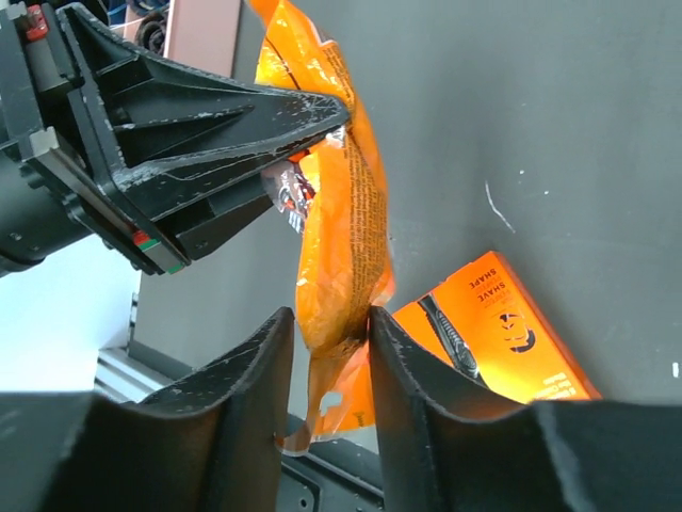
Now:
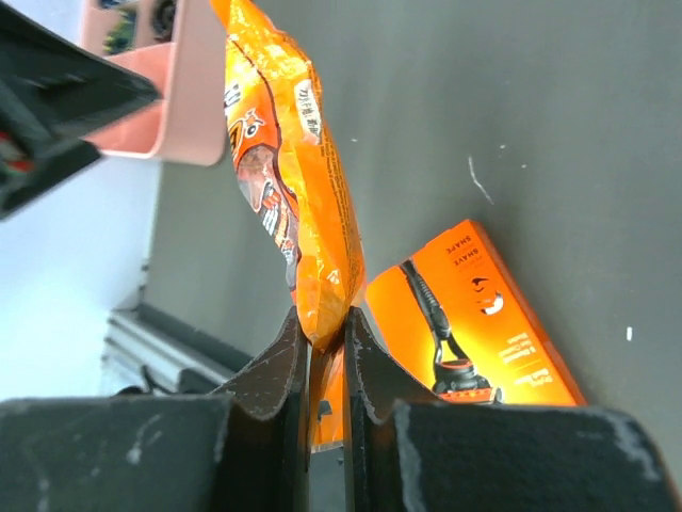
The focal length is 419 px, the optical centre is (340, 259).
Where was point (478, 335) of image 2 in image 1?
[510, 376]
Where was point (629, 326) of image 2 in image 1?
[674, 362]
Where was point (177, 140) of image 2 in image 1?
hidden
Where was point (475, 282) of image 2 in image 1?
[503, 318]
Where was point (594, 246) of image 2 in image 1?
[629, 277]
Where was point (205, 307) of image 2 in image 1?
[202, 345]
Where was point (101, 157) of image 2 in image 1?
hidden
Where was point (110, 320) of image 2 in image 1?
[99, 359]
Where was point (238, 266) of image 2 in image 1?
[237, 301]
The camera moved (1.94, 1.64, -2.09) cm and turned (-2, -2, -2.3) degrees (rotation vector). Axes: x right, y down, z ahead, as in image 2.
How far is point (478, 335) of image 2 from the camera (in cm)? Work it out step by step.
Match in image 1: (510, 376)
Lens distortion: small
Corrected for the turn = (510, 376) rotated by (2, 2, 2.3) degrees = (521, 369)
Parallax in x = 521 - 478 = 43 px
Pixels from centre = 521 - 340 = 181 px
Depth = (focal length · move right - pixels from centre · move ahead) / parallax = (419 · 1.94 - 181 · (-2.09)) / 43 = (812.86 - (-378.29)) / 43 = 1191.15 / 43 = 27.7 cm
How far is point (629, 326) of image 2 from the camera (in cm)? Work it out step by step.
Match in image 1: (674, 362)
Lens distortion: small
Corrected for the turn = (674, 362) rotated by (2, 2, 2.3) degrees = (691, 363)
Parallax in x = 691 - 629 = 62 px
Pixels from centre = 691 - 340 = 351 px
Depth = (focal length · move right - pixels from centre · move ahead) / parallax = (419 · 1.94 - 351 · (-2.09)) / 62 = (812.86 - (-733.59)) / 62 = 1546.45 / 62 = 24.9 cm
